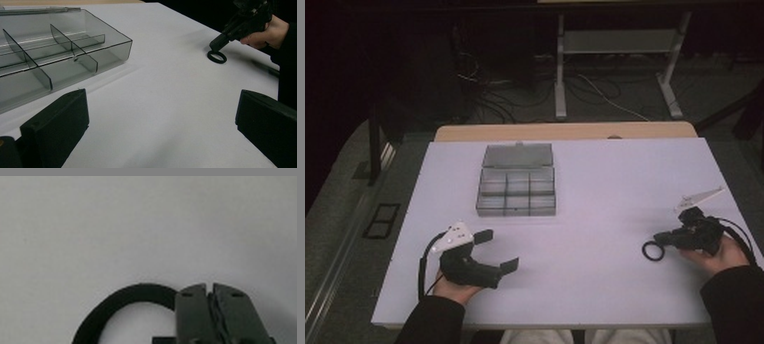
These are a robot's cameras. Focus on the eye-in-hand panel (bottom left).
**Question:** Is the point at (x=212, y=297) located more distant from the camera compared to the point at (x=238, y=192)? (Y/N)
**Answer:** N

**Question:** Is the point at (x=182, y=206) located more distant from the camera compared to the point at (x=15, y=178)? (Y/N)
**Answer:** N

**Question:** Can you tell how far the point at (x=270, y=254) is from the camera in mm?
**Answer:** 121 millimeters

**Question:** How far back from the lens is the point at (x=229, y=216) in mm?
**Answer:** 130 millimeters

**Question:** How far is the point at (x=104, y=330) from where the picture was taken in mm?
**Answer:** 126 millimeters

